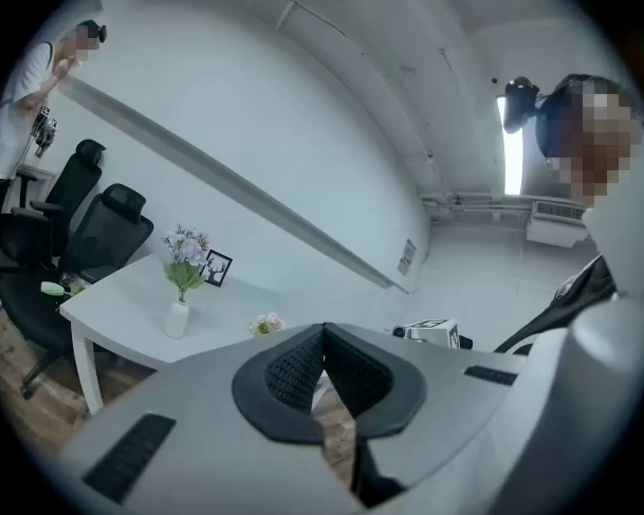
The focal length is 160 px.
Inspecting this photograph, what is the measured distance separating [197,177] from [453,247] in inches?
147.02

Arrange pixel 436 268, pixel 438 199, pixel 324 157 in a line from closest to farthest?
pixel 324 157
pixel 438 199
pixel 436 268

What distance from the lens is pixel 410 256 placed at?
2.525 meters

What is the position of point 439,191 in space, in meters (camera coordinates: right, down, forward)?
(1.908, -1.048, 2.109)

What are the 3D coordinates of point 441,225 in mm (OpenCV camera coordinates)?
(2458, -632, 2776)

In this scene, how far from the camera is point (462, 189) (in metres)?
1.863

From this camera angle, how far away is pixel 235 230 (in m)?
1.167

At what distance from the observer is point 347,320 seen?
6.934 ft

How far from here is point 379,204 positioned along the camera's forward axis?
183.0cm

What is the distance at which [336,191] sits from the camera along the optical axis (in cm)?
145.7

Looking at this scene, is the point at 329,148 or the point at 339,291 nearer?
the point at 329,148

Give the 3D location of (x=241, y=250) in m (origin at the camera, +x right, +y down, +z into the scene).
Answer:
(-0.659, -0.057, 1.224)

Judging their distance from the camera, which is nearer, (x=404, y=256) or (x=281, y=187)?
(x=281, y=187)

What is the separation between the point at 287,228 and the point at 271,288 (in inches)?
22.34

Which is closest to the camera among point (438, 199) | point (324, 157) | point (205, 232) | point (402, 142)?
point (205, 232)

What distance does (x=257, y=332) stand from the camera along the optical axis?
63.8 centimetres

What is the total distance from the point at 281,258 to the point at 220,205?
0.686m

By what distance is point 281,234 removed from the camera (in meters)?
1.394

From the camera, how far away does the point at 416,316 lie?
2507 millimetres

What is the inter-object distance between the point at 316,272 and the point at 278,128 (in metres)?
1.393

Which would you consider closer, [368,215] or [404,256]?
[368,215]

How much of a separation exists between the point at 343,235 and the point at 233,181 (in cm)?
111.3

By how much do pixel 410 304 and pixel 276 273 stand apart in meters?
2.534
